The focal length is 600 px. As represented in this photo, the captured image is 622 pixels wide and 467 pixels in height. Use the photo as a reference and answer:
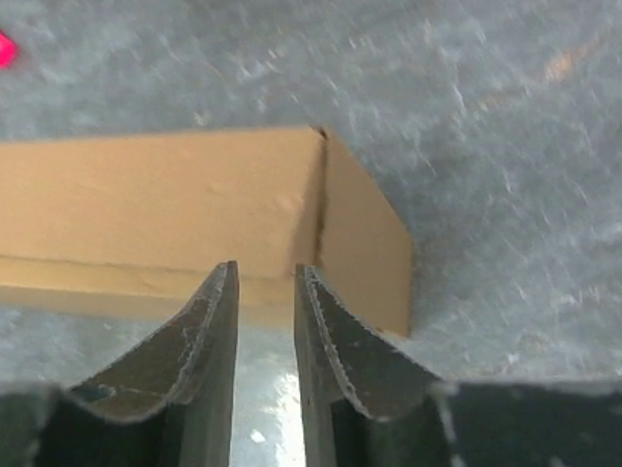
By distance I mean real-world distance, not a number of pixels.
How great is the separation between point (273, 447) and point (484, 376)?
131mm

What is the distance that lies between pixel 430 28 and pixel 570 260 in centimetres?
17.4

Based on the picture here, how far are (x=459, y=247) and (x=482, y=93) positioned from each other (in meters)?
0.099

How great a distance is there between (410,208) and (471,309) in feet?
0.230

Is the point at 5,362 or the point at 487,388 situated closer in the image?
the point at 487,388

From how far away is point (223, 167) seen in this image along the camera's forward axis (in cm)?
20.8

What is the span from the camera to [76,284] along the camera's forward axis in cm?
21.5

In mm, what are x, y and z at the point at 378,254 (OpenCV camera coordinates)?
(32, 9, 288)

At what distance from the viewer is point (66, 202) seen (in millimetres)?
221

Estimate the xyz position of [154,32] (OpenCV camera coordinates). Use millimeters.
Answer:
(-128, -164, 472)

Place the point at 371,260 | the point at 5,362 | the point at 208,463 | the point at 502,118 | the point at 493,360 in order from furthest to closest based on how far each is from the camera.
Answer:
the point at 5,362 > the point at 502,118 > the point at 493,360 > the point at 371,260 > the point at 208,463

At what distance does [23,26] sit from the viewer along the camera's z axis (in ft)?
1.717

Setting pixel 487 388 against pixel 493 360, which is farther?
pixel 493 360

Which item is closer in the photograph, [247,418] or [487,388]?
[487,388]

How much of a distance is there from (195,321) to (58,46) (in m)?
0.481

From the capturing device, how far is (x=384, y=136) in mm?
390

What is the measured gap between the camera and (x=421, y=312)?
1.175 feet

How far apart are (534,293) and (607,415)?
0.326 m

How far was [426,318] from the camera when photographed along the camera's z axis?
0.356 meters

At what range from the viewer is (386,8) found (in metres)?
0.410

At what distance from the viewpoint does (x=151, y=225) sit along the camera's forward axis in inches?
8.01

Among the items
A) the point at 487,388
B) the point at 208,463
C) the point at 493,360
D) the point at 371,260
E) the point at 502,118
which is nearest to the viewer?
the point at 487,388

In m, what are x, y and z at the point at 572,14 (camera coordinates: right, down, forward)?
(0.162, -0.136, 0.370)
